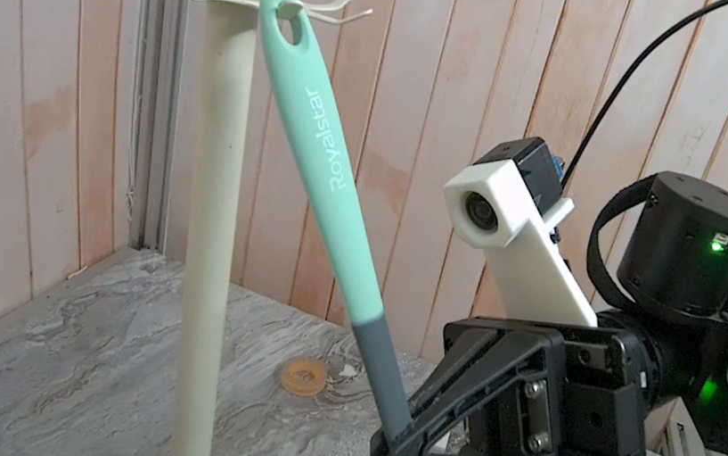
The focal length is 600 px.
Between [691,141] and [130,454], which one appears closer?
[130,454]

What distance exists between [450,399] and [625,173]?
19.54 inches

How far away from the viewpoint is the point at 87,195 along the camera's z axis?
74.6 centimetres

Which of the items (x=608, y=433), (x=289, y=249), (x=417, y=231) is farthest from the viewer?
(x=289, y=249)

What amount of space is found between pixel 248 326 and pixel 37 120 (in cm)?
28.7

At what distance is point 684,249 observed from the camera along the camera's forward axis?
0.929 feet

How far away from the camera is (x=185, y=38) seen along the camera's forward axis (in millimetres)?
749

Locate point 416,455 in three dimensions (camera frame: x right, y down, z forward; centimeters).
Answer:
(2.1, 8.0, 22.9)

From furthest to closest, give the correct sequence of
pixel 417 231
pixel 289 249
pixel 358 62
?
pixel 289 249 > pixel 417 231 > pixel 358 62

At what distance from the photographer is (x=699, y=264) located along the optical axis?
0.919ft

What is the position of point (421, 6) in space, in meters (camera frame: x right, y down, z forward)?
(0.068, -0.234, 0.665)

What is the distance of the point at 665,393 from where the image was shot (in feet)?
0.996

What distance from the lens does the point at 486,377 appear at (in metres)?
0.243

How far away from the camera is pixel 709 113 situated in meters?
0.591

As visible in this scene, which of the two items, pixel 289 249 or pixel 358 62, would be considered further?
pixel 289 249

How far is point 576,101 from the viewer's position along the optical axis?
2.097 feet

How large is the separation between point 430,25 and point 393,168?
16.7 cm

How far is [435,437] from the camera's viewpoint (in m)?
0.232

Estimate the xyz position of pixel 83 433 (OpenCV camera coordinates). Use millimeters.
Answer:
(-229, 160, 563)

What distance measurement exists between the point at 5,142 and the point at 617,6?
618mm

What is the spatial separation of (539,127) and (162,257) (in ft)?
1.603

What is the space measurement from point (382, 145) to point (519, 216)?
0.493 m

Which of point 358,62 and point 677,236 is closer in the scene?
point 677,236
